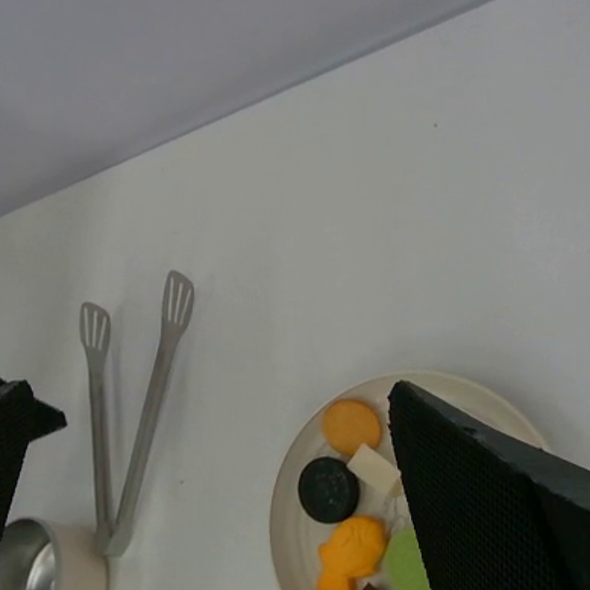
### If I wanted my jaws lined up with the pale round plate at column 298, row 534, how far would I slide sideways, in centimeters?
It's 6.0 centimeters to the right.

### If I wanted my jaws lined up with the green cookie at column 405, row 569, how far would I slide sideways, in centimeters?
It's 12.0 centimeters to the right.

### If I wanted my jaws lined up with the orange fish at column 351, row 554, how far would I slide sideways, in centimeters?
It's 8.9 centimeters to the right.

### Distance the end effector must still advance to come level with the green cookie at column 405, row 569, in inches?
About 1.3 inches, forward only.

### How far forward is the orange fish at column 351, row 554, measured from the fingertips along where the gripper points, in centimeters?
Still 4.6 centimeters.

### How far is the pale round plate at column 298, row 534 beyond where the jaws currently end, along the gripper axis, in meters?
Close to 0.070 meters.

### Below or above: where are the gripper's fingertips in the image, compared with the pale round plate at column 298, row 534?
In the image, the gripper's fingertips are above the pale round plate at column 298, row 534.

